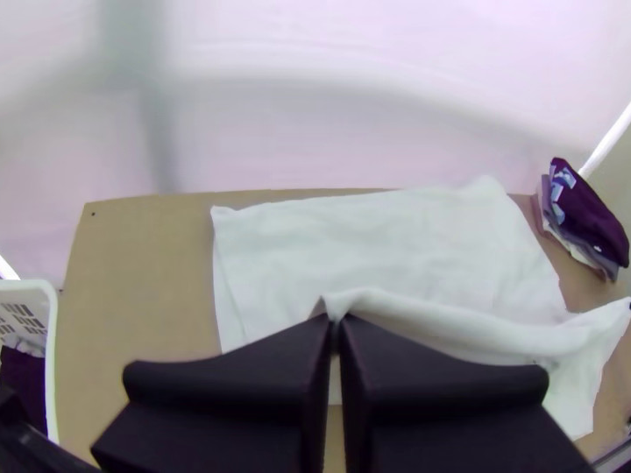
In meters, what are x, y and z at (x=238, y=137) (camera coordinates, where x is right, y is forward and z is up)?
(-0.124, 0.456, 0.159)

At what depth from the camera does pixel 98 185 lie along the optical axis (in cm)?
42.7

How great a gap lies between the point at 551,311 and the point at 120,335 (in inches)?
26.50

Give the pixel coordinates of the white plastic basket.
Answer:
(50, 351)

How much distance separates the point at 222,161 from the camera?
1.591ft

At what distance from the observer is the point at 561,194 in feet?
1.59

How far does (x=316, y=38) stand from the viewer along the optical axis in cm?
35.1

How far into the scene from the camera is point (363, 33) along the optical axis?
0.35 meters

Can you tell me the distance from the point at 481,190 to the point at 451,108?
7.04 inches

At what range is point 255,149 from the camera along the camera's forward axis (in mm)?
485

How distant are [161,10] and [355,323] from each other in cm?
40.1

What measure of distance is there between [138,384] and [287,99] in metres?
0.45

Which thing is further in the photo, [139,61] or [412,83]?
[412,83]

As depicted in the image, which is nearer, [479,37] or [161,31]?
[161,31]

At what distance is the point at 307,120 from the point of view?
18.26 inches

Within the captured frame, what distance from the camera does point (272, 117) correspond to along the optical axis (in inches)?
17.47

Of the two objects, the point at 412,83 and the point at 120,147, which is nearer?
the point at 120,147

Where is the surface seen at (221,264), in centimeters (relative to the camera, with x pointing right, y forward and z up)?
(-12.1, 37.4, -3.6)
